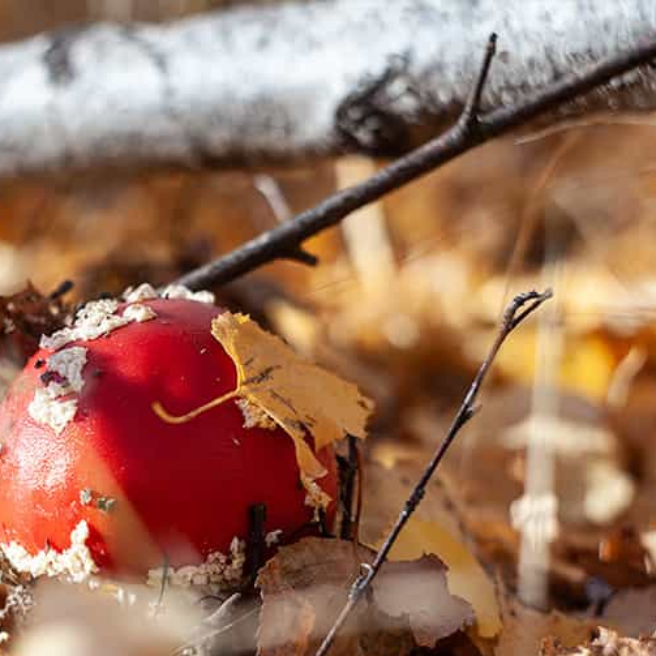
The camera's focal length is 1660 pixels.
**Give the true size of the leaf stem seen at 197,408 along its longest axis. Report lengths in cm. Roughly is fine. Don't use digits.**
two centimetres

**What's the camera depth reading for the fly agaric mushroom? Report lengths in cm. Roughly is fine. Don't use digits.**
thirty-four centimetres

